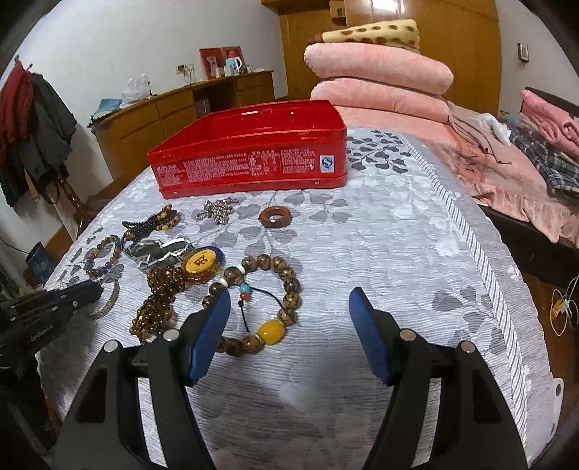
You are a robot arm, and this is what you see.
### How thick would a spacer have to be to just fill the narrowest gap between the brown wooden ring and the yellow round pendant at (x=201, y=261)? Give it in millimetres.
51

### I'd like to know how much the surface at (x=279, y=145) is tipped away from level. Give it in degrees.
88

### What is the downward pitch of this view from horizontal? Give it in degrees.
42

